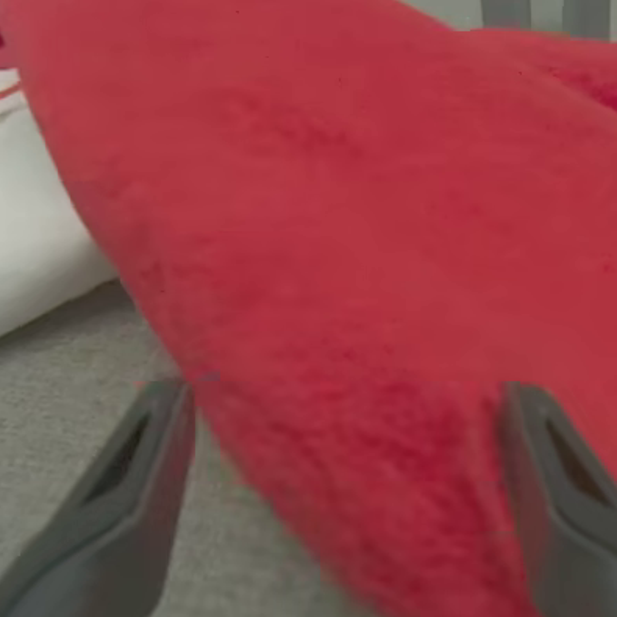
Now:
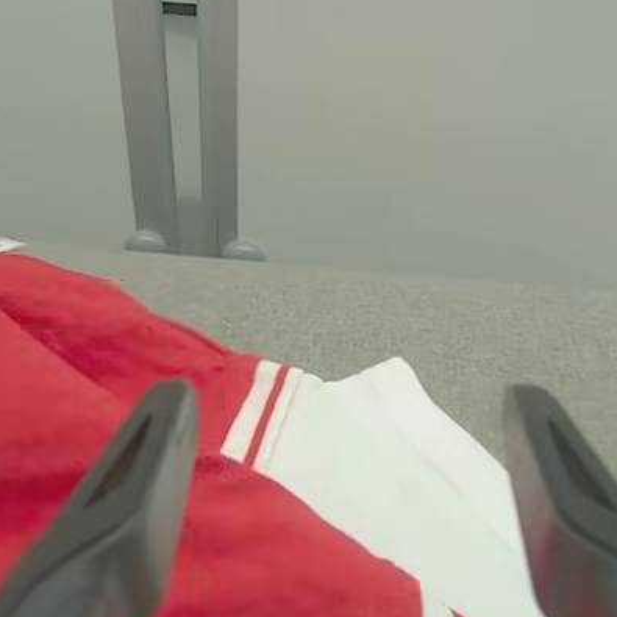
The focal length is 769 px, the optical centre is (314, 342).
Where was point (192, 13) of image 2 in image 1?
out of view
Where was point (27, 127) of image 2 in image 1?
out of view
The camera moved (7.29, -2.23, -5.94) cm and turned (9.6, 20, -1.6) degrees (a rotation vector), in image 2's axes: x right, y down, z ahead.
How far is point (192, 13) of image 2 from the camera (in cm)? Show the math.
In image 1: out of view, so can't triangulate
Depth by eye ~ 58.9 cm
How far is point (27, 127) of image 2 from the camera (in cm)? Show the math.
In image 1: out of view, so can't triangulate
Depth by eye ~ 64.4 cm
